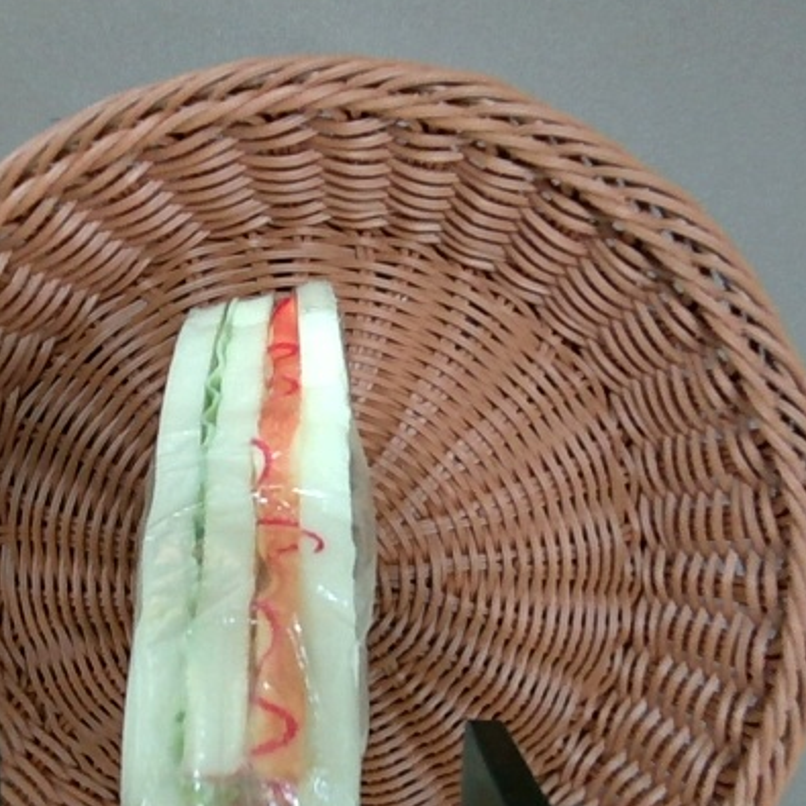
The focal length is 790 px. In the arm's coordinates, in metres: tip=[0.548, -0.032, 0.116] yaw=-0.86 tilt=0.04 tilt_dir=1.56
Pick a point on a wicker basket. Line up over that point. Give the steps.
Wicker basket: at (596, 441)
Where the gripper would land: (236, 731)
Offset right in the image ≈ 0.108 m
Offset up in the image ≈ 0.048 m
Image right, in the arm's axes = (cos(yaw), sin(yaw)) = (cos(-0.86), sin(-0.86)) = (0.652, -0.758)
Image up, in the arm's axes = (-sin(yaw), cos(yaw)) = (0.758, 0.652)
Move = offset right · image right + offset up · image up = 0.108 · (0.652, -0.758) + 0.048 · (0.758, 0.652) = (0.107, -0.051) m
Goal = tip + move = (0.548, -0.032) + (0.107, -0.051) = (0.655, -0.083) m
Distance to move = √(0.107² + (-0.051)²) = 0.119 m
Lined up before moving (within 0.02 m)? 0.119 ≥ 0.02, so no
